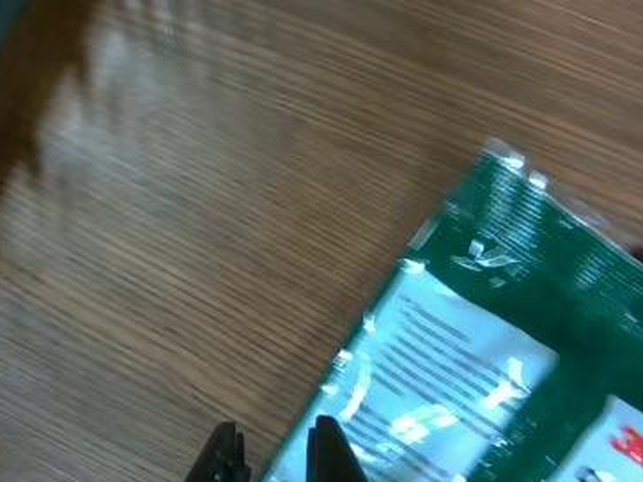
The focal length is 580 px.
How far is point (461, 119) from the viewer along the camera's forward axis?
0.193 meters

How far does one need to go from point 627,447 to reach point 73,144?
200 mm

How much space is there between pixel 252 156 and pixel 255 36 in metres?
0.041

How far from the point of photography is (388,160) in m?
0.193

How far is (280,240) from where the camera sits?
192mm

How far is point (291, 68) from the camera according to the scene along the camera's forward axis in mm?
194

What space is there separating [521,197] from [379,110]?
0.174 ft

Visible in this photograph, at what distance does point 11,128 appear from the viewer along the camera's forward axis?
194 millimetres

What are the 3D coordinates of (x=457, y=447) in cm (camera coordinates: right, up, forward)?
(4.1, -6.2, 17.6)

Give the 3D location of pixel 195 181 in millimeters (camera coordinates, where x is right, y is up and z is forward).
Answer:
(-43, 20, 193)

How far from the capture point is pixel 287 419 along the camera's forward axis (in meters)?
0.190

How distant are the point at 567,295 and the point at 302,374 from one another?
8.7cm

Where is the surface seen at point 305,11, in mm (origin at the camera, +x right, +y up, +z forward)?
(-6, 77, 195)

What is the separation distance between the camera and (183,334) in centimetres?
19.1

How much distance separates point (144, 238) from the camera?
7.58 inches

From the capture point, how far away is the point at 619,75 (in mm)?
193

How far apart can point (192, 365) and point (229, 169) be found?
68 millimetres

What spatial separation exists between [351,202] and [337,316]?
3.8 centimetres
